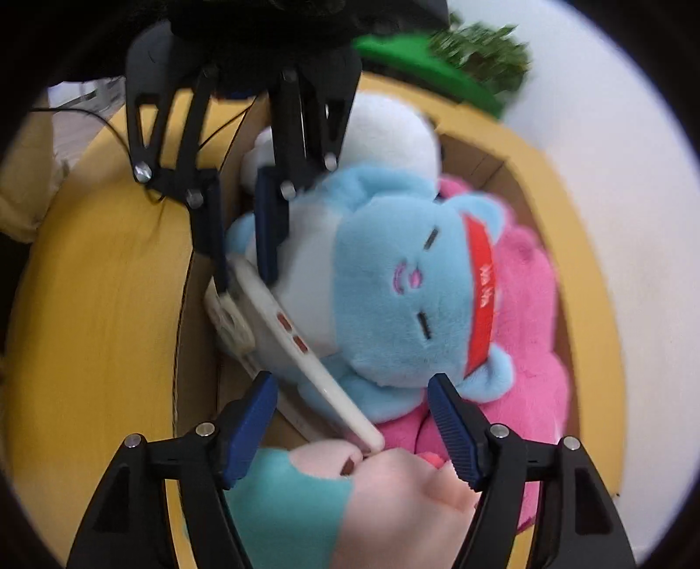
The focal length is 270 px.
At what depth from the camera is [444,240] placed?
147 mm

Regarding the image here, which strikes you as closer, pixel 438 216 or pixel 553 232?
pixel 438 216

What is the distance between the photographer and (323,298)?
16.3 centimetres

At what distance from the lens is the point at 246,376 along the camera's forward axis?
0.22 meters

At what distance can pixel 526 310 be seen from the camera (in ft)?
0.68

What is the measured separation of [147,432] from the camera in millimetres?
173

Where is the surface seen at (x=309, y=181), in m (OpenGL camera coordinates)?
(-0.023, 0.062, -0.132)

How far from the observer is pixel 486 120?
614 millimetres

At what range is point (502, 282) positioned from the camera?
213 millimetres

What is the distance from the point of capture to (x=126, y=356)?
18.9cm

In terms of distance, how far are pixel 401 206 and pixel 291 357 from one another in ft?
0.37

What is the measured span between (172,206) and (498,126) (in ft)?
2.93

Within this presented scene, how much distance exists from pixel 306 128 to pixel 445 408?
0.506 feet

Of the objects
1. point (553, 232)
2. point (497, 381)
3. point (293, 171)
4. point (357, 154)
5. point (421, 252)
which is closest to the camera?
point (293, 171)

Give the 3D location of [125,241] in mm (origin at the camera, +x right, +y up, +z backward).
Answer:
(-267, 67, -225)

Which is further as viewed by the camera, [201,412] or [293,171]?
[201,412]

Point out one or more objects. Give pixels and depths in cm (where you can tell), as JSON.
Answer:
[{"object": "white plush", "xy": [390, 131], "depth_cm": 20.2}, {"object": "green plant", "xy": [455, 57]}, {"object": "pink-and-teal plush", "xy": [350, 493]}]

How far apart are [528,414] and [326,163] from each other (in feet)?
0.74
